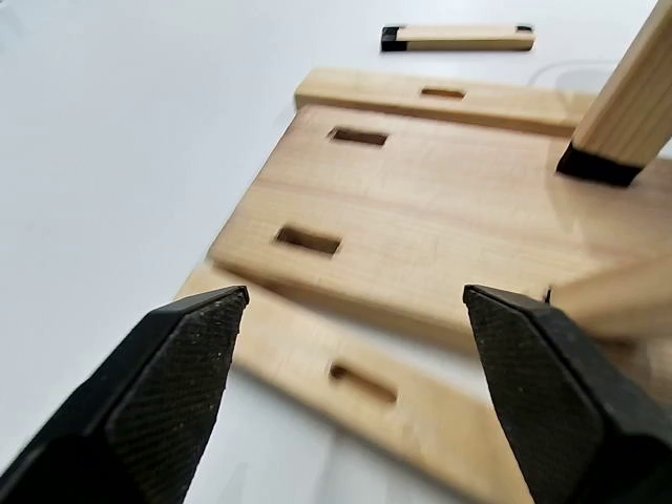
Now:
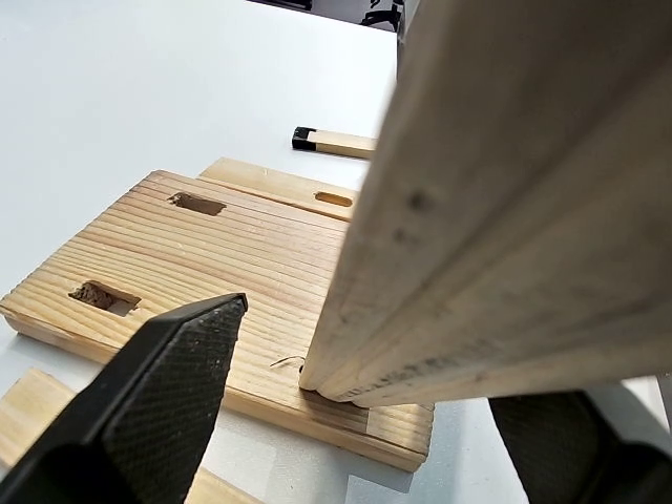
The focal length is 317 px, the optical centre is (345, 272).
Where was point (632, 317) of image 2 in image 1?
on the gripper
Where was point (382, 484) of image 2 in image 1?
hidden
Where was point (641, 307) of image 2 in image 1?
on the gripper
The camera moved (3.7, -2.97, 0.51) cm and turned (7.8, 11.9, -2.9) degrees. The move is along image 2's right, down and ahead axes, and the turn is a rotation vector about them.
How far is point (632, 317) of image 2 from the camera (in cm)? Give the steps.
Same point in image 1: it moves with the camera, so can't triangulate
Depth ≈ 3.7 cm
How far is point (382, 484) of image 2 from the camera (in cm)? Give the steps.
Same point in image 1: hidden, so can't triangulate
Depth ≈ 14.4 cm
